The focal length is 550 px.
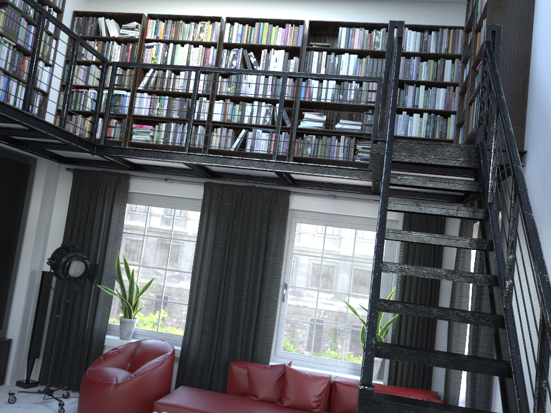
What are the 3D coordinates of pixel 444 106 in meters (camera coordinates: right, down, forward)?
(1.65, -0.97, 5.38)

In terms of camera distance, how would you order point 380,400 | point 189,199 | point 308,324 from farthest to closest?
point 189,199 > point 308,324 > point 380,400

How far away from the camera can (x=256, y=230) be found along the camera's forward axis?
226 inches

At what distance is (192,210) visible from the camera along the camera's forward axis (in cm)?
611

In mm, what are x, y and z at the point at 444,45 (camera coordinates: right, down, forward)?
(1676, -1599, 5450)

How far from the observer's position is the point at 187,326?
18.9ft

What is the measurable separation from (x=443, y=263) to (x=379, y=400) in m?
3.61

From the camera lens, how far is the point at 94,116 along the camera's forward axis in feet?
17.1

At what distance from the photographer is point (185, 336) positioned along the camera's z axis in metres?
5.74

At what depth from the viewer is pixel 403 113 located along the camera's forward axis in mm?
5432

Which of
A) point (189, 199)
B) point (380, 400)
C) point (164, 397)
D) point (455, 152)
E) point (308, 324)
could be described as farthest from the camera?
point (189, 199)

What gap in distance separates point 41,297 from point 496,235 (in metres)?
4.85

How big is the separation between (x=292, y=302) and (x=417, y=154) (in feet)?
9.29

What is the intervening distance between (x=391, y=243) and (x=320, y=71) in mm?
1913

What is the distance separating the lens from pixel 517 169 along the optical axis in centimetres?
242

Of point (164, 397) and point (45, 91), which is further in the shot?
point (45, 91)

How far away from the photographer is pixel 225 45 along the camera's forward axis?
5.90 m

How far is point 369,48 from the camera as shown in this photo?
5.57m

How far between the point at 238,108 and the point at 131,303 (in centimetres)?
237

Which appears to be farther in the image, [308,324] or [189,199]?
[189,199]

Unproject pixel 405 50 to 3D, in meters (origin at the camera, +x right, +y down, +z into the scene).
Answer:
(1.30, -1.57, 5.51)

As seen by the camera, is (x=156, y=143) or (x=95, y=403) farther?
(x=156, y=143)

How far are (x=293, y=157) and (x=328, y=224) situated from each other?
804 mm
